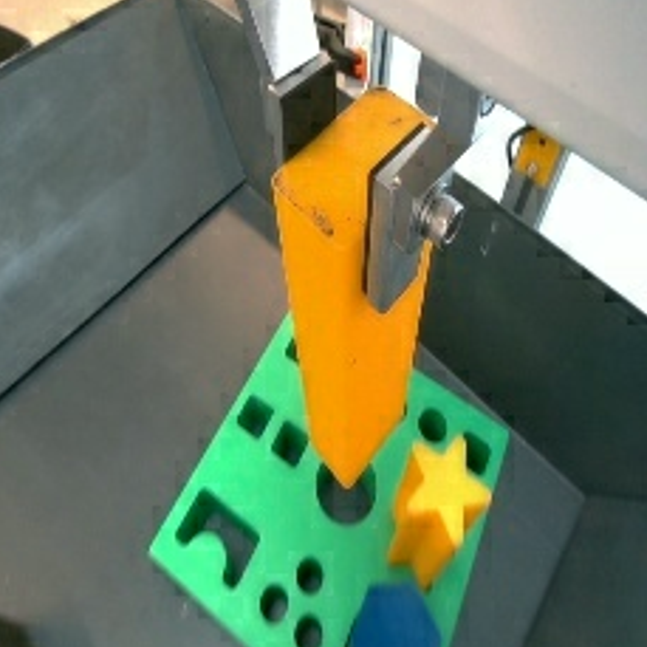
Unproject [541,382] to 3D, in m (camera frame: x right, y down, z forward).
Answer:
(0.208, 0.042, 0.418)

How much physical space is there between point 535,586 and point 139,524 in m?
0.364

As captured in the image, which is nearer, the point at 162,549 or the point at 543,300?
the point at 162,549

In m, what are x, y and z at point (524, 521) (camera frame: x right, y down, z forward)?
(0.191, 0.141, 0.415)

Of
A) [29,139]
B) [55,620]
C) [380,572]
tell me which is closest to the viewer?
[380,572]

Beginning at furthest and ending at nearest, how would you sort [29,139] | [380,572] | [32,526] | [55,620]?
[29,139] → [32,526] → [55,620] → [380,572]

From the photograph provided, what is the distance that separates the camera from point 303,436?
406 mm

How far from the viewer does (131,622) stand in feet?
1.230

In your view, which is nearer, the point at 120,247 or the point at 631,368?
the point at 631,368

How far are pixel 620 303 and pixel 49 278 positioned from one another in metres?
0.555

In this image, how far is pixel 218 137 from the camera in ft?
1.912

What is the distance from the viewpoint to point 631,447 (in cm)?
38.0

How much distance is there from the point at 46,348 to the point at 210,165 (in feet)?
0.835

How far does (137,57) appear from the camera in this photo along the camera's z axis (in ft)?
1.738

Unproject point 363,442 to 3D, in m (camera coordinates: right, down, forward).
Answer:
(0.021, 0.046, 0.230)

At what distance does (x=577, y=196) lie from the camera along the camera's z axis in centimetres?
42.5

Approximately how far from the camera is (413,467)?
292mm

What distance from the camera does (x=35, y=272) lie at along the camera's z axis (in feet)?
1.560

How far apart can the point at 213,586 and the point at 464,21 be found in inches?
13.75

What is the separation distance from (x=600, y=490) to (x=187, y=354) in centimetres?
43.0

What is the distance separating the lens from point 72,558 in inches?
15.61

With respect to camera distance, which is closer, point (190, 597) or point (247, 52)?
point (190, 597)

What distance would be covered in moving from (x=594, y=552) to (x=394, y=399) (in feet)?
0.916
